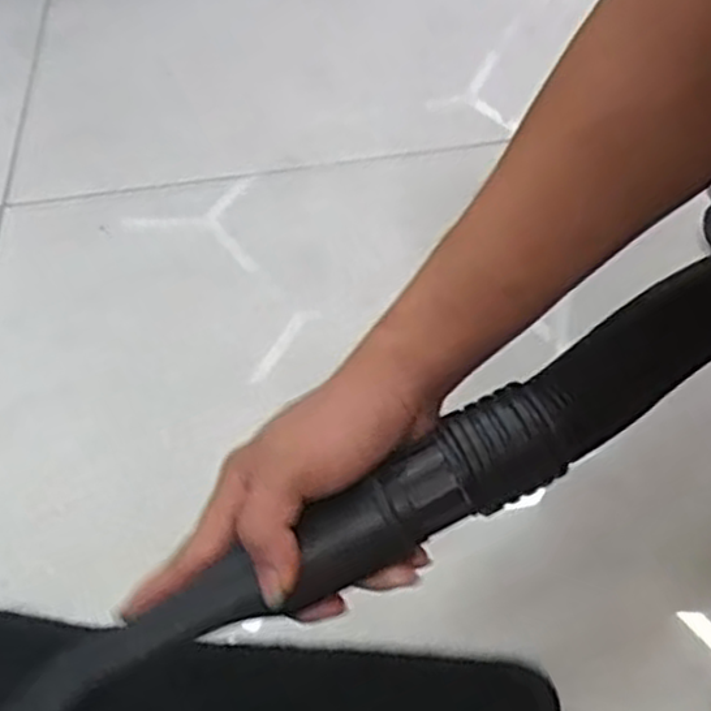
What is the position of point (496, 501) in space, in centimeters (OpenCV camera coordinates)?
(6.7, 7.0, 42.0)

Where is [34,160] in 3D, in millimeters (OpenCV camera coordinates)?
(-292, -172, 893)

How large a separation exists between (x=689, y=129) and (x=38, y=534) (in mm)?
458

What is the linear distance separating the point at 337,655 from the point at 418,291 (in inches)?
8.82

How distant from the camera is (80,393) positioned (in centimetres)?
68.7

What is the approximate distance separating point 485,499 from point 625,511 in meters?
0.177

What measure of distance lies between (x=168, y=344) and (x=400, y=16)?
0.546 metres

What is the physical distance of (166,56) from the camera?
997 mm

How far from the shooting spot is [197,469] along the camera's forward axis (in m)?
0.636

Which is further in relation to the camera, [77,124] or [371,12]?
[371,12]

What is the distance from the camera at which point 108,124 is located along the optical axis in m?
0.926

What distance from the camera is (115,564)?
58.4 cm

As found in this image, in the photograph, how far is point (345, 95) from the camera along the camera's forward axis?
38.49 inches

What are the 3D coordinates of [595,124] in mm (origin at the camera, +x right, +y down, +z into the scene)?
(98, -92, 382)

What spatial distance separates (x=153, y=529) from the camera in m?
0.601

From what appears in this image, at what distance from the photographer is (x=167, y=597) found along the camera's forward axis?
0.423m

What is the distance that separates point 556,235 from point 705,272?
134 mm

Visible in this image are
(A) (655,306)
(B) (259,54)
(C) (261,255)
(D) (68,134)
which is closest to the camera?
(A) (655,306)

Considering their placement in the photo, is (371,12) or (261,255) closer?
(261,255)

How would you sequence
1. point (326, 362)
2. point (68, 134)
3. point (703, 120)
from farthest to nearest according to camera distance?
point (68, 134) > point (326, 362) > point (703, 120)

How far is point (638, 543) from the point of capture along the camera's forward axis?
54.2 cm

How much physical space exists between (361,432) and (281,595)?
0.260ft

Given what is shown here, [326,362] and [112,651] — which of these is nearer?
[112,651]
